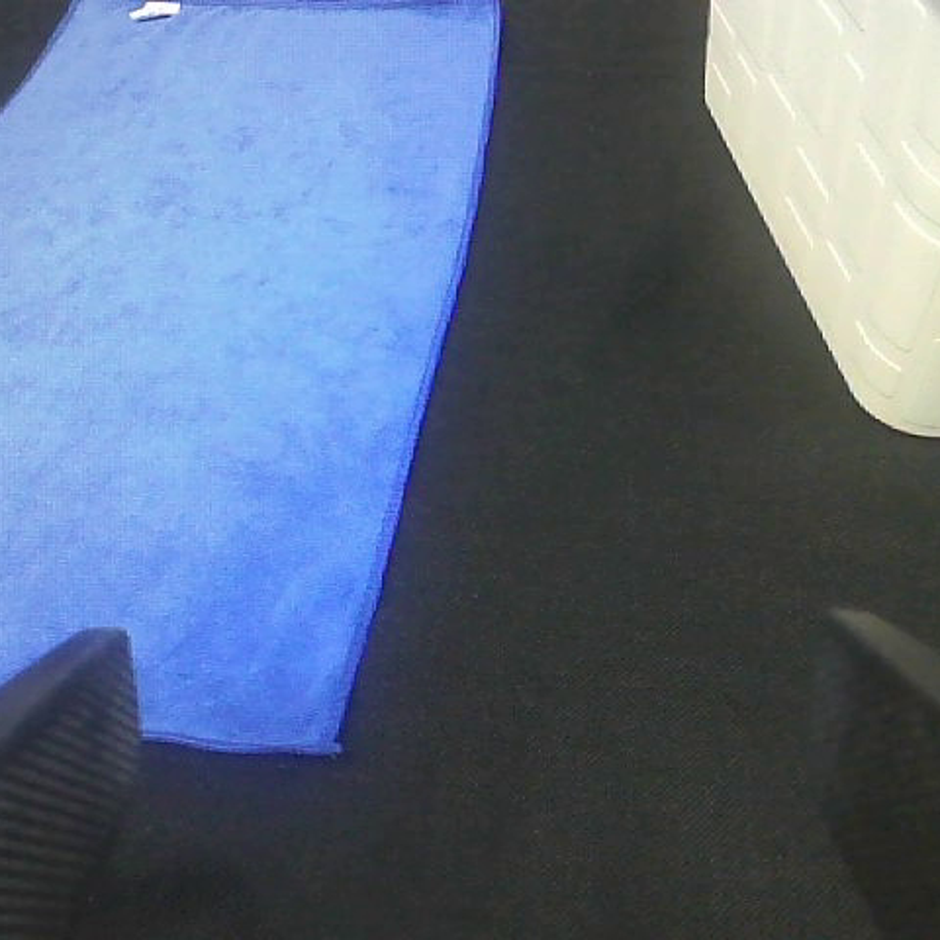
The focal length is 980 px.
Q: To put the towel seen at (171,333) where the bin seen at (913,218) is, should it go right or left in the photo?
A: right
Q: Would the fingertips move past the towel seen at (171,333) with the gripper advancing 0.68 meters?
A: yep
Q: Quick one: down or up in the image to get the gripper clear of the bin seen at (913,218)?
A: down
